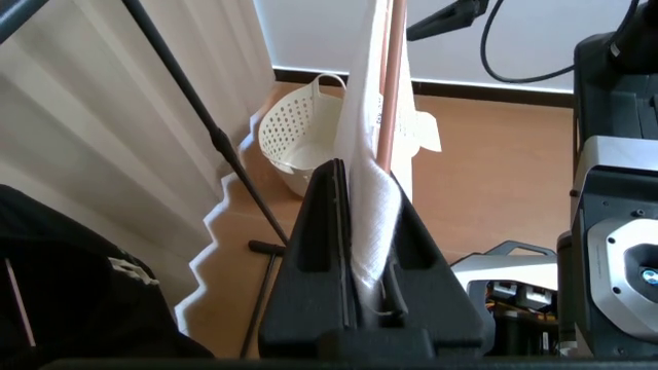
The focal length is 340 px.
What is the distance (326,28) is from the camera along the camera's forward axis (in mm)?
1459

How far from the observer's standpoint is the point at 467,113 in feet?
5.053

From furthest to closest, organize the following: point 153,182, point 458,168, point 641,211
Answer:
point 458,168
point 153,182
point 641,211

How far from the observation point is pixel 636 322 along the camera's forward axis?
363 mm

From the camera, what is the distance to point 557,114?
4.708 ft

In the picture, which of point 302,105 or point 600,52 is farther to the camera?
point 302,105

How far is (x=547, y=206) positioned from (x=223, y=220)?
1337mm

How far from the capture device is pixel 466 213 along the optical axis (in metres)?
1.298

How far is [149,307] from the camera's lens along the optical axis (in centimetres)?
49.9

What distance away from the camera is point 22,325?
13.90 inches

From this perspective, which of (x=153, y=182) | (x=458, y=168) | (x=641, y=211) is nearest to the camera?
(x=641, y=211)

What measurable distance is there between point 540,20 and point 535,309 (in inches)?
40.23

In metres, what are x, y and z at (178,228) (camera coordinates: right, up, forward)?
(-0.550, -0.155, 1.226)

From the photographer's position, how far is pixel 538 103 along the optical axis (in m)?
1.474

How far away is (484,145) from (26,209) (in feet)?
4.898

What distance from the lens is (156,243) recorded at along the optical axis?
3.751 ft

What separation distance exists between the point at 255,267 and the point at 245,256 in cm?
7.2

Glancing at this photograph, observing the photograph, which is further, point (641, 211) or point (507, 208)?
point (507, 208)

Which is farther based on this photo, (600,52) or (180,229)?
(180,229)

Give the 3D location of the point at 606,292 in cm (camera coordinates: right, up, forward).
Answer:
(32.7, -12.4, 38.4)

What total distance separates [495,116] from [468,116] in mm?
114

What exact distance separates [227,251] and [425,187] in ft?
2.908

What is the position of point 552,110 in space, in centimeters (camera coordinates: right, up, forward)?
(99.8, 33.8, 144.9)
